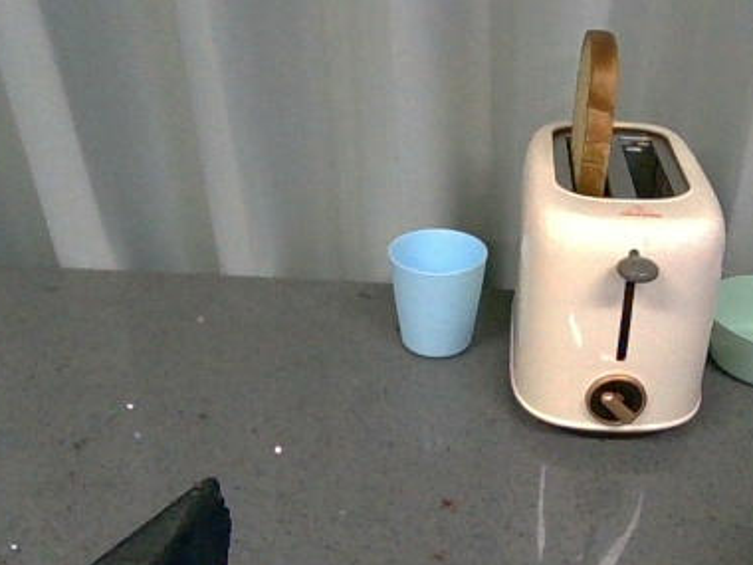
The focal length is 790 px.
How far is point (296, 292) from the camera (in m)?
0.745
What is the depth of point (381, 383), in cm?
61.8
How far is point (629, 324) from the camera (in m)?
0.498
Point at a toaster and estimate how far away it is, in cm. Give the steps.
Location: (621, 266)
Edges: (519, 269), (717, 285)
Apparent size = √((717 − 519)² + (285 − 269)²) = 199 px
Real size ≈ 12.7 cm
Distance = focal length × real size / apparent size = 790 × 12.7 / 199 = 50.4 cm
